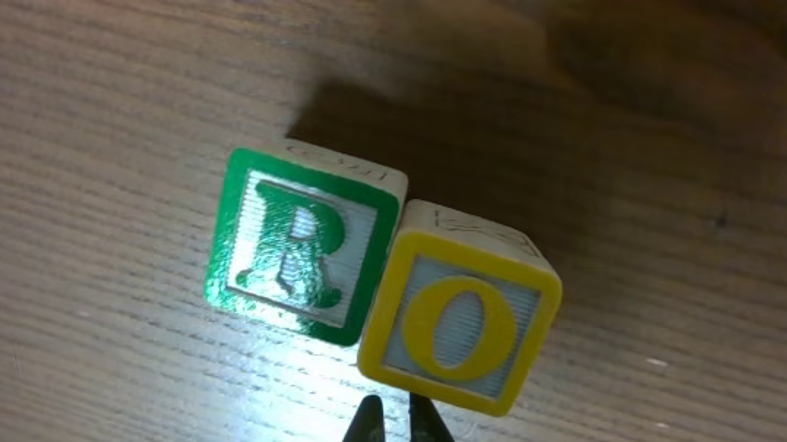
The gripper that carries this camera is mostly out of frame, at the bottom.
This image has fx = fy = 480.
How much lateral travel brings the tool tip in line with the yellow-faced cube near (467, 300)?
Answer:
1.4 cm right or so.
